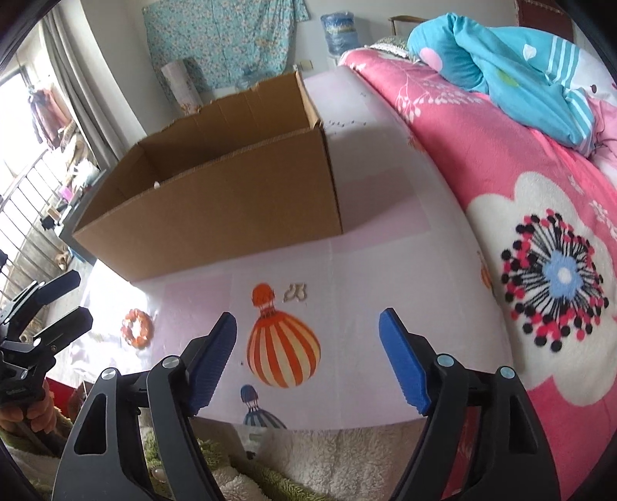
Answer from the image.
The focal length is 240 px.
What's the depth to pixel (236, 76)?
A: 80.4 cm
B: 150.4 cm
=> B: 150.4 cm
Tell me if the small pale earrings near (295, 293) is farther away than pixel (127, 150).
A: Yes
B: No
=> B: No
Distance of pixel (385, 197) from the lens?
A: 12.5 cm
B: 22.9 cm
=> B: 22.9 cm
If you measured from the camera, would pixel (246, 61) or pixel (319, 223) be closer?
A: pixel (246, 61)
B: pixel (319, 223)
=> B: pixel (319, 223)
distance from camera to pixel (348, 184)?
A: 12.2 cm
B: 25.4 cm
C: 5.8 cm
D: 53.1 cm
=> B: 25.4 cm
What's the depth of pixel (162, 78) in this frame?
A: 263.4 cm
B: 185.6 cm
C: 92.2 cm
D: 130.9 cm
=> D: 130.9 cm
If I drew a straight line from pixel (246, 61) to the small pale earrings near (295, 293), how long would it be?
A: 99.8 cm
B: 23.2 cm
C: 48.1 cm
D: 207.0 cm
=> D: 207.0 cm
